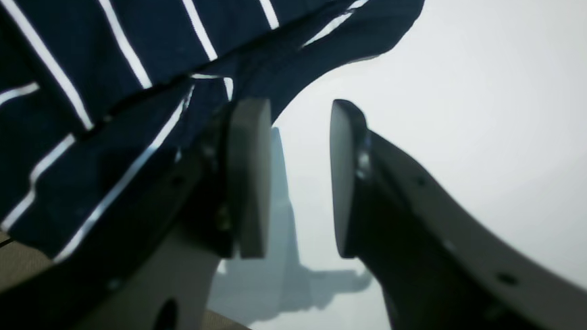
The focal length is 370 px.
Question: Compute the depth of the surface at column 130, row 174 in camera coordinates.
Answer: 156 millimetres

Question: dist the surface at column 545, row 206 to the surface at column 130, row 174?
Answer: 230 millimetres

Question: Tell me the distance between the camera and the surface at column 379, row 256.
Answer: 88 millimetres

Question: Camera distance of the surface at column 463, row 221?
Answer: 68 millimetres

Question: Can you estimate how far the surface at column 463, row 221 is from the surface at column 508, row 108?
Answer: 161 millimetres

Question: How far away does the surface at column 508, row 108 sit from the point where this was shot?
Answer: 196 millimetres

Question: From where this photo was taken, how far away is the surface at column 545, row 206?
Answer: 217 millimetres

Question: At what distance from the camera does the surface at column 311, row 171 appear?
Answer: 189 millimetres

